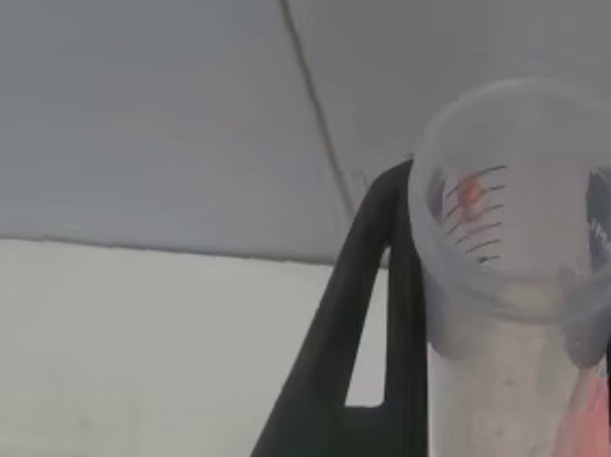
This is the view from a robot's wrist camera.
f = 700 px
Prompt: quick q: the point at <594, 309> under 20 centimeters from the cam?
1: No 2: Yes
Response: 2

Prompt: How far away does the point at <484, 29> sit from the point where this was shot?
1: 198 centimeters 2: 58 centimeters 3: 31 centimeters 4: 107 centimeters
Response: 3

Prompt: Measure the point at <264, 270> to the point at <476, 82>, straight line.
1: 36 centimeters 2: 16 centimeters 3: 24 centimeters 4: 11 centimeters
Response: 3

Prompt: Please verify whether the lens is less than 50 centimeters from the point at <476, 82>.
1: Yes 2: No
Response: 1

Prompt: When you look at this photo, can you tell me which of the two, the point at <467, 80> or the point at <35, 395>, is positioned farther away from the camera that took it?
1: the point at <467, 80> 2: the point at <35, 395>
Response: 2

